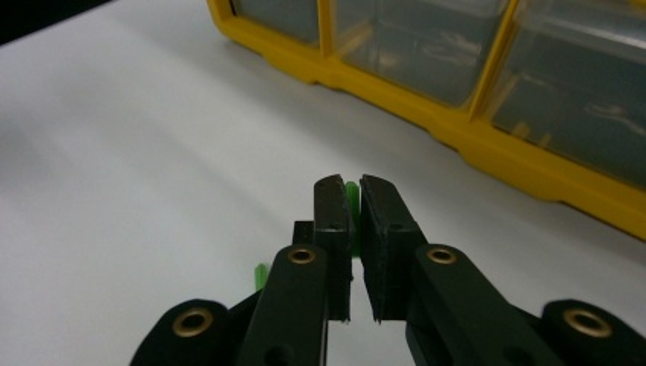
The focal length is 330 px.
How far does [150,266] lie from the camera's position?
0.186 m

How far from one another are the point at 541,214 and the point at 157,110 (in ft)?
0.940

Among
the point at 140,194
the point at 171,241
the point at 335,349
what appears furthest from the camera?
the point at 140,194

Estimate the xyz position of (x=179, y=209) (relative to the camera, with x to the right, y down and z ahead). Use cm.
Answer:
(-9.0, 1.7, 20.9)

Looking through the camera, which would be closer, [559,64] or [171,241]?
[559,64]

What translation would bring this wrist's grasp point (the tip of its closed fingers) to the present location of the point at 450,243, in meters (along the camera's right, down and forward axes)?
(0.062, 0.027, 0.071)

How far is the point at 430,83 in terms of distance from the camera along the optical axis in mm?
215

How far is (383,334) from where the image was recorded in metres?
0.156

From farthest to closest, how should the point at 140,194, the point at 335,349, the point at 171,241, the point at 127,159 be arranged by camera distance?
the point at 127,159 > the point at 140,194 > the point at 171,241 > the point at 335,349

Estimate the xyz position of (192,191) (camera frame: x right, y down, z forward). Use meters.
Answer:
(-0.085, 0.006, 0.217)

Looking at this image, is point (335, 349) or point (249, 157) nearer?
point (335, 349)

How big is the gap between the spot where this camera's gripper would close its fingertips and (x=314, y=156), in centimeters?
12.1

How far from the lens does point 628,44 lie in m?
0.127

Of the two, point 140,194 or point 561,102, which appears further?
point 140,194

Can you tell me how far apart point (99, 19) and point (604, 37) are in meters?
0.471

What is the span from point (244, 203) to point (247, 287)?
0.180 ft

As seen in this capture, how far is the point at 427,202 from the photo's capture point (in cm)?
20.1

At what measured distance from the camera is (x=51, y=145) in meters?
0.255

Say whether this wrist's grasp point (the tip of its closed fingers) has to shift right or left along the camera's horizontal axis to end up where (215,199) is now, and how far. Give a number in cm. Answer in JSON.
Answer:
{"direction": "left", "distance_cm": 7.7}

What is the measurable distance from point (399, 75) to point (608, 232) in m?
0.153

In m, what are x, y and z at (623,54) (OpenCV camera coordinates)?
(0.119, -0.051, 0.129)

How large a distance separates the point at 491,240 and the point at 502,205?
2.6cm

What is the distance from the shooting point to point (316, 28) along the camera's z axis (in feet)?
0.831

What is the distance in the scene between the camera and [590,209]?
0.176 metres

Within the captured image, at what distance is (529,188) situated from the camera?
0.193 metres

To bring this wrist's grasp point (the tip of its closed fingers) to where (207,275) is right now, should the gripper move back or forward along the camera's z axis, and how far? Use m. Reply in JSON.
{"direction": "forward", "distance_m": 0.068}

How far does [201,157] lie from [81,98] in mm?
150
